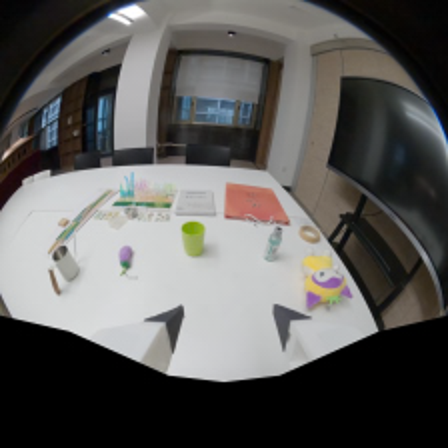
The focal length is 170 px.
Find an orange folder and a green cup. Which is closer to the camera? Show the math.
Orange folder: pixel (255, 203), depth ≈ 85.9 cm
Green cup: pixel (193, 239), depth ≈ 48.6 cm
Comparison: 48.6 < 85.9
Answer: green cup
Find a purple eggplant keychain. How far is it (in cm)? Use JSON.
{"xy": [127, 259], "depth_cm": 45.3}
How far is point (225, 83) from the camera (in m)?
3.438
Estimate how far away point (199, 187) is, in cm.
97.8
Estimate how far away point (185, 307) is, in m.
0.388
